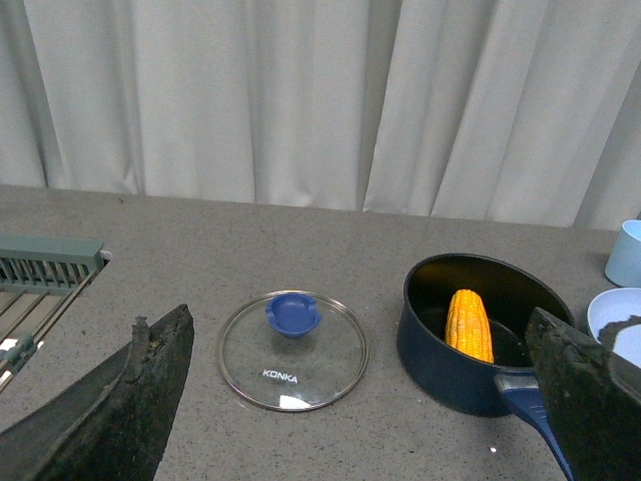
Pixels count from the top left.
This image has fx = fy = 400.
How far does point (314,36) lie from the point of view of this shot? 574 mm.
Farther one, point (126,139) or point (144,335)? Point (126,139).
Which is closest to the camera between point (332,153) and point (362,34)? Point (362,34).
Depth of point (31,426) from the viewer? 61 mm.
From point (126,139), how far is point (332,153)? 362 mm.
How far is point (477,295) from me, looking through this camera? 493 mm.
